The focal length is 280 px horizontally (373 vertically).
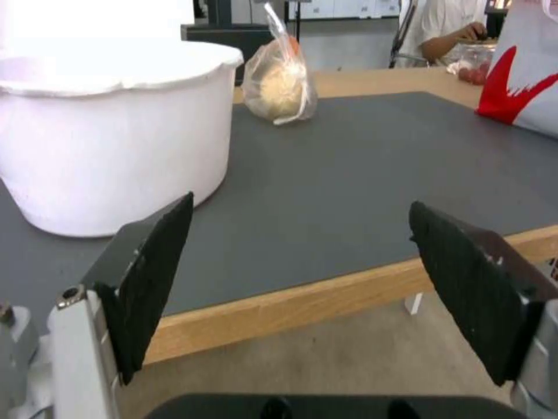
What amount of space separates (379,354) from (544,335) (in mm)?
1245

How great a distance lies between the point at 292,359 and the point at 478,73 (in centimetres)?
96.5

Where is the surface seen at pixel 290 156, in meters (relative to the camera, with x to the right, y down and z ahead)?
(0.014, -0.050, 0.357)

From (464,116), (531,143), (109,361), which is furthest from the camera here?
(464,116)

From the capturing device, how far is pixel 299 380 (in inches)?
43.40

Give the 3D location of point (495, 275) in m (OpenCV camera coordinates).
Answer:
(0.063, 0.015, 0.083)

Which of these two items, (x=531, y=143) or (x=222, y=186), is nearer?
(x=222, y=186)

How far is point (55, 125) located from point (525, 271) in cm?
24.9

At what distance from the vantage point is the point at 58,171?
20.2cm

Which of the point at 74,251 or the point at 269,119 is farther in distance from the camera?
the point at 269,119

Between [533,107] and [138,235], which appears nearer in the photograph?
[138,235]

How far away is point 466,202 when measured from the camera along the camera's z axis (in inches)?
10.88

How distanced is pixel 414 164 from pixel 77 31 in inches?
30.04

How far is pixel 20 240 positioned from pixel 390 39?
3697mm

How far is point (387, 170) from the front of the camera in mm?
327

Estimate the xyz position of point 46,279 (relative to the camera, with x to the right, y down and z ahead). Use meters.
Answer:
(-0.164, 0.037, 0.197)

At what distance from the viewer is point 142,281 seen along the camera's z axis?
9.0 centimetres

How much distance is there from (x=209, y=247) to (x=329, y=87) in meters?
0.523

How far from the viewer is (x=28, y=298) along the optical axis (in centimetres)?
18.3

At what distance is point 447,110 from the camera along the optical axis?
1.700 feet

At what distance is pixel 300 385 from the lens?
3.554 ft

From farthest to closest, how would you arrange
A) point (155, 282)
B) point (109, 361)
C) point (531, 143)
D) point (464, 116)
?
point (464, 116)
point (531, 143)
point (155, 282)
point (109, 361)

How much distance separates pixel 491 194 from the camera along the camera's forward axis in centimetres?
28.8
